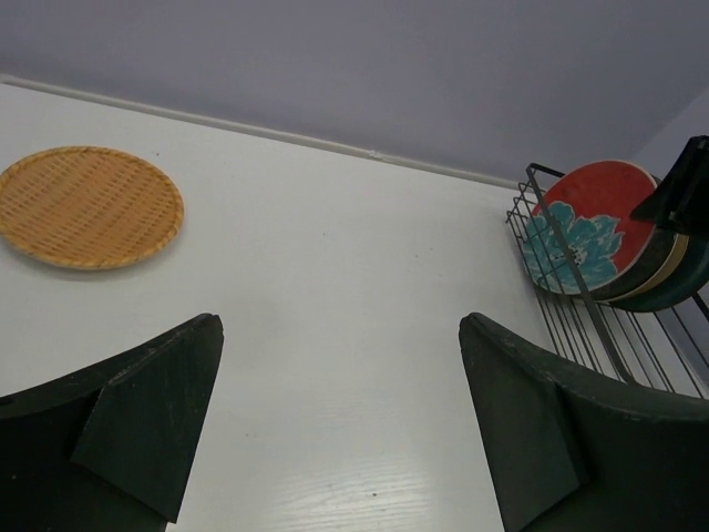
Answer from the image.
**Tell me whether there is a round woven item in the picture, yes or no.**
Yes, there is.

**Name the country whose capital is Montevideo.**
Montevideo is the capital of Uruguay.

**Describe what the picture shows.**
A white tabletop with a round woven tray on the left and a wire rack of colourful dishes on the right, seen between dark gripper fingers.

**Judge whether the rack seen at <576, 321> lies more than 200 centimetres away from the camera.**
No

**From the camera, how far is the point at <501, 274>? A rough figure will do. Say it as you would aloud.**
Sixty-eight centimetres

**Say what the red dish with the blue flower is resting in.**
A dark wire rack.

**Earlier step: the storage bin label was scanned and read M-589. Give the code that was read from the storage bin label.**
The storage bin label read M-589.

